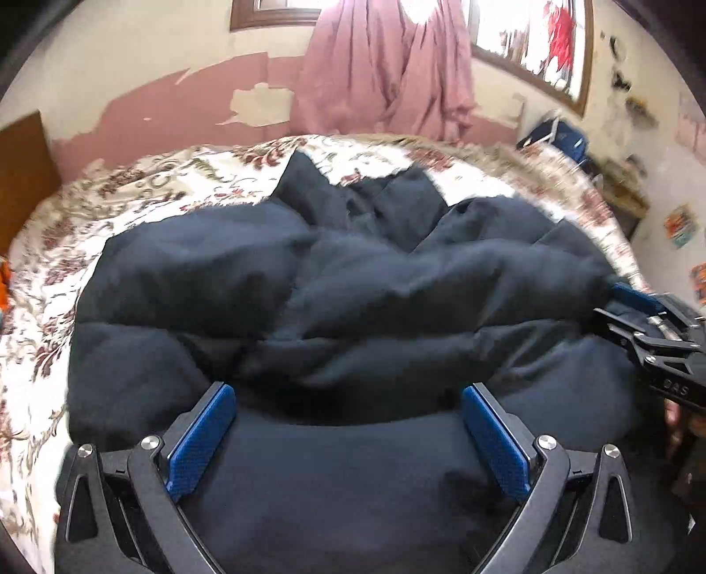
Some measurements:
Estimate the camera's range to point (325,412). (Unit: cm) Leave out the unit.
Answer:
11.9
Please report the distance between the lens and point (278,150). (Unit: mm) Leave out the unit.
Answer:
577
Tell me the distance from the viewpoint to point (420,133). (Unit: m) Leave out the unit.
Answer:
0.831
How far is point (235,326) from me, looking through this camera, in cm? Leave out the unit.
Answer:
12.3
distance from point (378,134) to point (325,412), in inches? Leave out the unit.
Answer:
38.2
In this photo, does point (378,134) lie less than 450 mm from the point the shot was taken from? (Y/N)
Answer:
N
